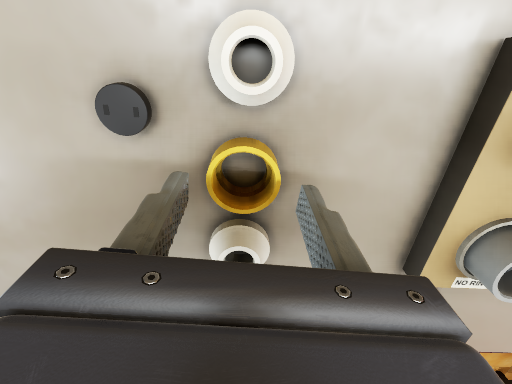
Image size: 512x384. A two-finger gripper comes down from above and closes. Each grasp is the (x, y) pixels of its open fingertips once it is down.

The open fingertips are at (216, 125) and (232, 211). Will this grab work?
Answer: Yes

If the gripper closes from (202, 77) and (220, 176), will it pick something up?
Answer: No

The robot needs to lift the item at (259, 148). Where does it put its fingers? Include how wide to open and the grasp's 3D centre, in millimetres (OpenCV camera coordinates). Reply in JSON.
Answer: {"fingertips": [[194, 168], [293, 171]], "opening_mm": 73, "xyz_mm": [-8, -16, 195]}

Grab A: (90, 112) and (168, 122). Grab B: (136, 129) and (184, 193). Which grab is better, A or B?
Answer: A

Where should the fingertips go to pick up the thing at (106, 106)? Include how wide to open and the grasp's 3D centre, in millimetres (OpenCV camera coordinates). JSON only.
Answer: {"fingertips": [[103, 64], [151, 143]], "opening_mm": 54, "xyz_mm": [-83, -56, 175]}

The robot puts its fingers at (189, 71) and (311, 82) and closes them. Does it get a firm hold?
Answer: Yes

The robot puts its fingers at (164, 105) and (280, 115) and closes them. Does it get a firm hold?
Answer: No

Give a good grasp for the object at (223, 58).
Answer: [[204, 95], [305, 23]]

